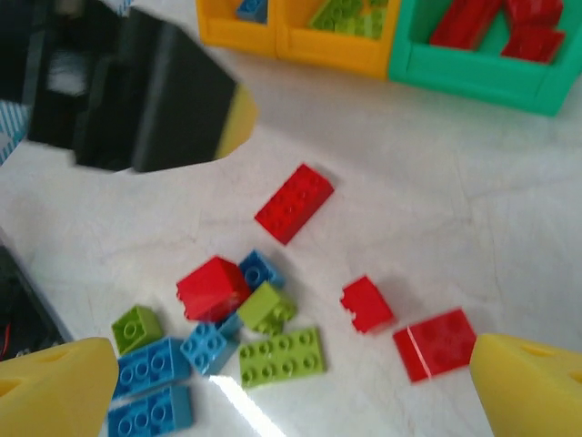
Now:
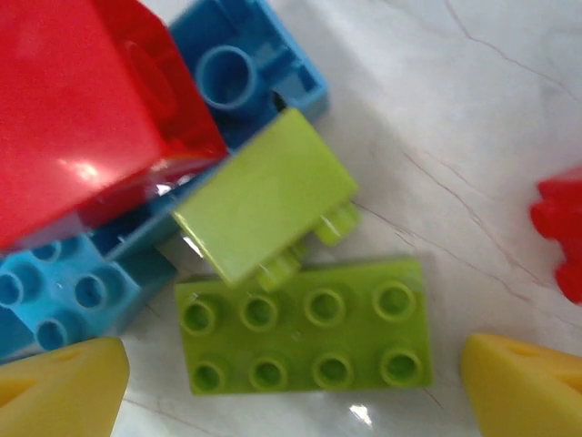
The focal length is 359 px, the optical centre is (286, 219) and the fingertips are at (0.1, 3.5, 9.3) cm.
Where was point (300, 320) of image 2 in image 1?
[276, 350]
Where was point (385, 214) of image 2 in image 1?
[306, 314]
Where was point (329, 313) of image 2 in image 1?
[284, 346]
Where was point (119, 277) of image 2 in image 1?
[220, 339]
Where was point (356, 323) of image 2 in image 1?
[293, 349]
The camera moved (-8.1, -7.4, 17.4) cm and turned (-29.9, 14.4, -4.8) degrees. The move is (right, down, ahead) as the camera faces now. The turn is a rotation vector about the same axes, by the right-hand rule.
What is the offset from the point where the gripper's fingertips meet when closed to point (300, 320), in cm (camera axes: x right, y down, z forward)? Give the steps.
Same point in image 1: (276, 350)
Lens distortion: small
Without the rotation = (276, 350) rotated by (29.9, -14.4, 4.8) degrees = (181, 152)
Shift in y = 152 - 320 = -168 px
Pixels from centre = 152 - 219 = -67 px
Depth = (focal length * move down - pixels from centre * move ahead) / shift = (359 * (-7.4) - (-67) * 17.4) / (-168) = (-2656.6 - (-1165.8)) / (-168) = -1490.8 / (-168) = 8.9 cm
Right of the camera = (x - centre x) * depth / focal length = (300 - 286) * 8.9 / 359 = 0.3 cm
Down from the camera = (y - centre y) * depth / focal length = (320 - 219) * 8.9 / 359 = 2.5 cm
From the fingertips = (right, down, depth) - fingertips = (0.3, 2.5, 8.9) - (0.1, 3.5, 9.3) = (0.2, -1.0, -0.4) cm
If I closed now, would that point be between the fingertips? maybe
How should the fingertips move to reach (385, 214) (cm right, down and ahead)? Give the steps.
Same point in image 1: (306, 314)
Lens distortion: small
Without the rotation = (306, 314) rotated by (29.9, -14.4, 4.8) degrees = (213, 119)
Shift in x = 213 - 385 = -172 px
Pixels from centre = 213 - 286 = -73 px
Depth = (focal length * move right - pixels from centre * move ahead) / shift = (359 * (-8.1) - (-73) * 17.4) / (-172) = (-2907.9 - (-1270.2)) / (-172) = -1637.7 / (-172) = 9.5 cm
Right of the camera = (x - centre x) * depth / focal length = (385 - 286) * 9.5 / 359 = 2.6 cm
Down from the camera = (y - centre y) * depth / focal length = (214 - 219) * 9.5 / 359 = -0.1 cm
From the fingertips = (right, down, depth) - fingertips = (2.6, -0.1, 9.5) - (0.1, 3.5, 9.3) = (2.5, -3.6, 0.2) cm
If I closed now, would that point be between the fingertips? no
